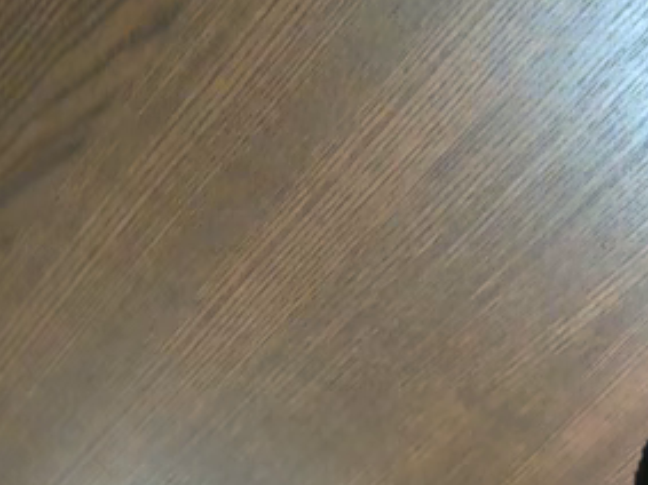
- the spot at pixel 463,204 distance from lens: 26.6 cm.
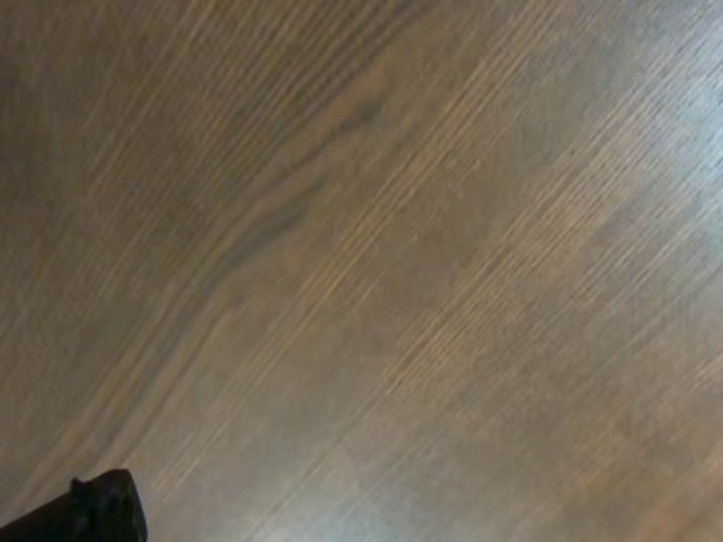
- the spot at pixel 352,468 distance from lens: 29.5 cm.
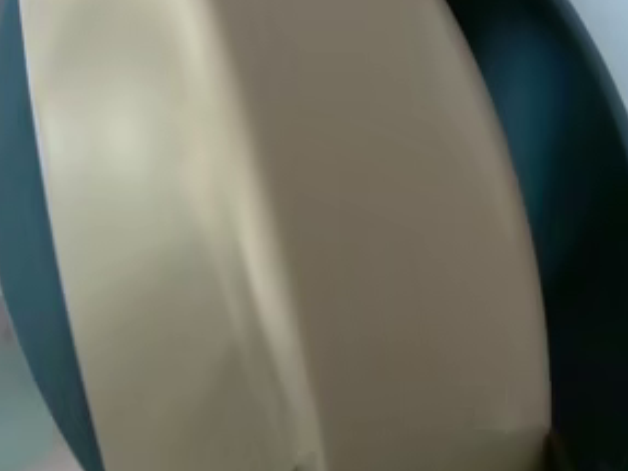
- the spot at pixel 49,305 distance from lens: 23.5 cm.
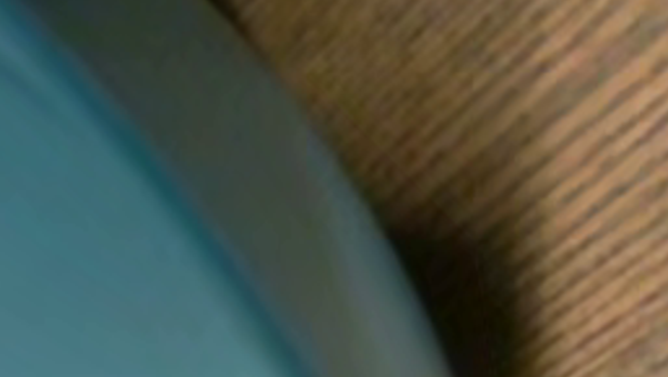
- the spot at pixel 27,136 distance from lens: 11.0 cm.
